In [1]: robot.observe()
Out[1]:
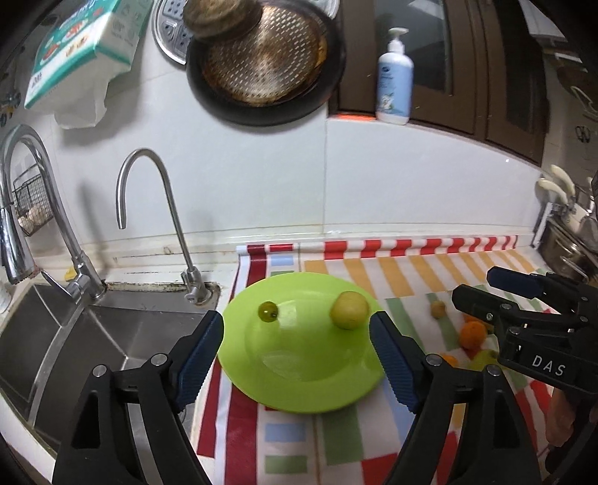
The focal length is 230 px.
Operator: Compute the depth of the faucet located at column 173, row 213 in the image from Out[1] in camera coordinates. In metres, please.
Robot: 0.275 meters
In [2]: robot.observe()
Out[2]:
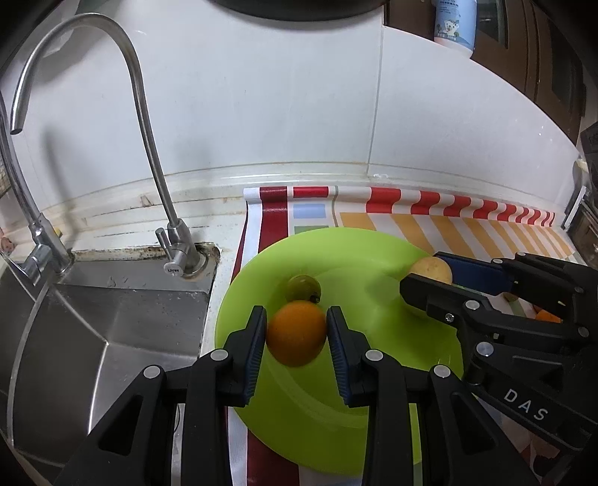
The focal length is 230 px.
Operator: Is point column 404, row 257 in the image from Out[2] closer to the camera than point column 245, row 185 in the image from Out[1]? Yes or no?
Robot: Yes
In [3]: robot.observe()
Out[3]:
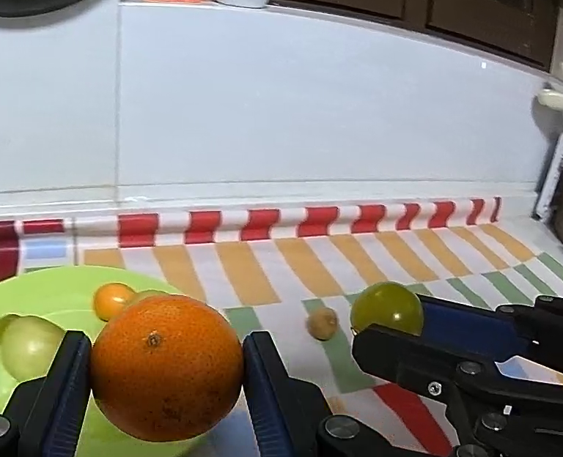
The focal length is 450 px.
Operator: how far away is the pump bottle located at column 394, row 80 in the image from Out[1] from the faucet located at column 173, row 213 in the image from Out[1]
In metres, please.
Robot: 0.394 meters
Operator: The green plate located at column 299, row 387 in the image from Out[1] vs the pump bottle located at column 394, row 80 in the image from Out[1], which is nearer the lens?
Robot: The green plate
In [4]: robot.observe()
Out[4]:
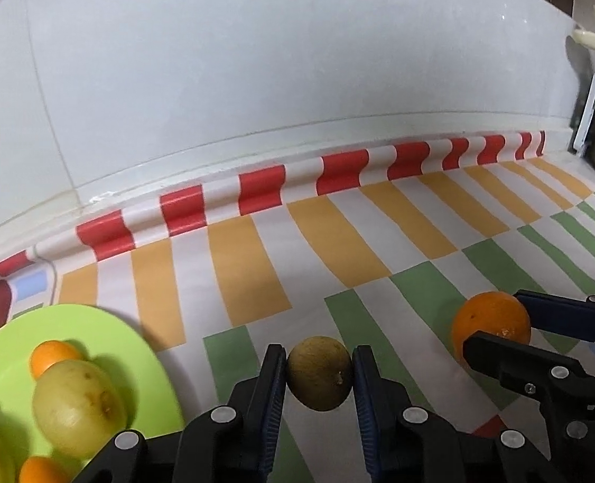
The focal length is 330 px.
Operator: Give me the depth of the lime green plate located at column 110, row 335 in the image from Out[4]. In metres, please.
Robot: 0.162 meters
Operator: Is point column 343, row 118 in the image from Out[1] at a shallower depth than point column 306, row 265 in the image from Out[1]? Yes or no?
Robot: Yes
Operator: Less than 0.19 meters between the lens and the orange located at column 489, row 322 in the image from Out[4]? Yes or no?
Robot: Yes
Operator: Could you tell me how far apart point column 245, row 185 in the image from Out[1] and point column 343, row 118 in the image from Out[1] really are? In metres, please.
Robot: 0.194 meters
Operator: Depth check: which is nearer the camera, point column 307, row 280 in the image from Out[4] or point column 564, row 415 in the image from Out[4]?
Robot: Point column 564, row 415 in the image from Out[4]
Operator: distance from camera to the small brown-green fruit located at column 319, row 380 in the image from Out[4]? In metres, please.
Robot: 0.104 meters
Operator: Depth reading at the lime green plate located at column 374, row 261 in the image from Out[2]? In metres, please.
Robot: 0.215 meters
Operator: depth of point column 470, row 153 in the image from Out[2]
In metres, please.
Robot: 0.245 meters
